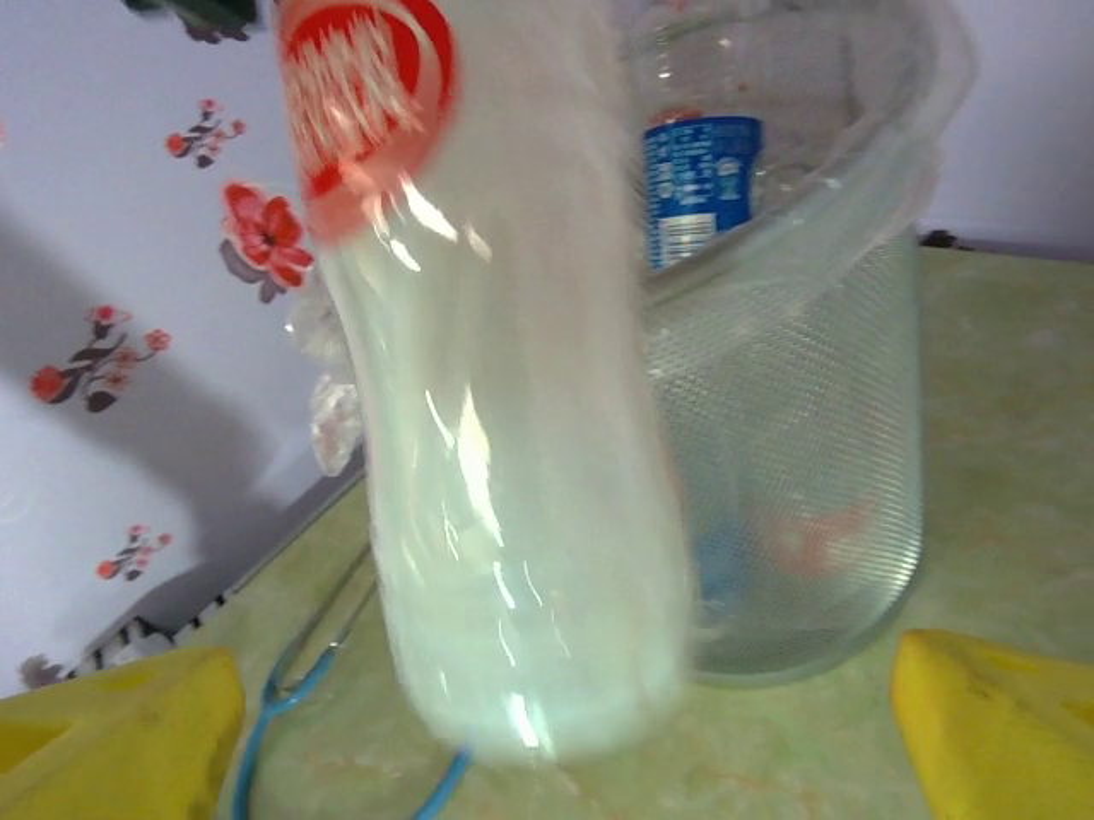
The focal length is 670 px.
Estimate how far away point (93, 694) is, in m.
0.076
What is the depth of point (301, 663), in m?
0.530
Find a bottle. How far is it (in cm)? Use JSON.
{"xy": [462, 152], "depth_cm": 9.1}
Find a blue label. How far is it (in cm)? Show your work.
Position in the image: (701, 161)
Edge pixels: (647, 193), (751, 191)
Apparent size = √((751 − 647)² + (193 − 191)²) = 104 px
True size ≈ 4.6 cm
Depth = focal length × true size ÷ apparent size = 670 × 4.6 ÷ 104 = 29.6 cm
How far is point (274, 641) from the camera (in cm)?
56.6
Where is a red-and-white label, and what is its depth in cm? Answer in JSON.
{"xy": [370, 77], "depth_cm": 8.9}
